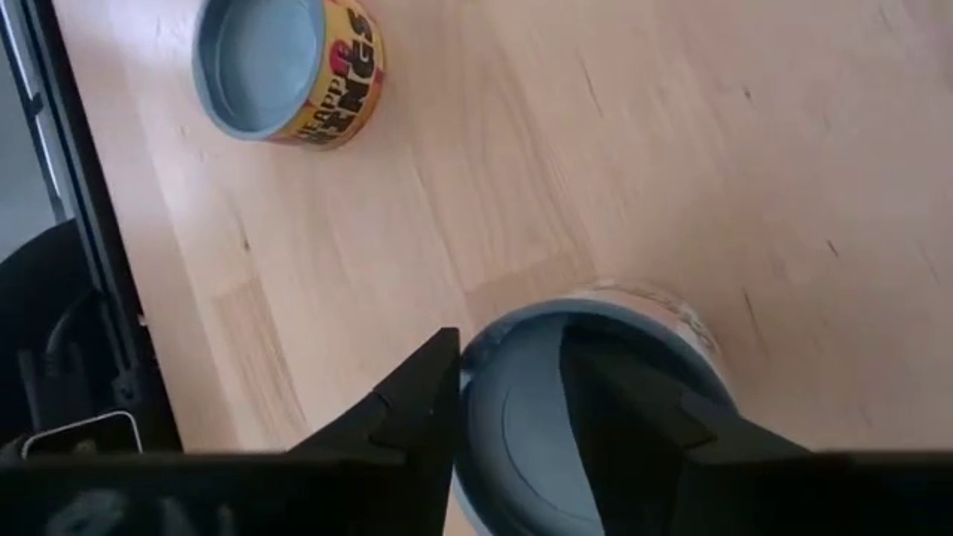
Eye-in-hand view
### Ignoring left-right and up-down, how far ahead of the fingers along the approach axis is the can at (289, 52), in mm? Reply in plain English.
Moving straight along its axis, the tool tip reaches the level of the can at (289, 52) after 82 mm.

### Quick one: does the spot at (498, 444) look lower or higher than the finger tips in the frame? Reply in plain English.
In the frame, the spot at (498, 444) appears lower than the finger tips.

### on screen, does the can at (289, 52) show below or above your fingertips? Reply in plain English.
The can at (289, 52) appears above the fingertips in the picture.

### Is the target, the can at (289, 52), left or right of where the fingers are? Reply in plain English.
To reach the can at (289, 52), the hand has to go left.

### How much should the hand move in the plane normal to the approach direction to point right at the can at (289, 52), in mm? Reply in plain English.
The in-plane displacement from the gripper axis to the can at (289, 52) amounts to 74 mm left and 66 mm up.

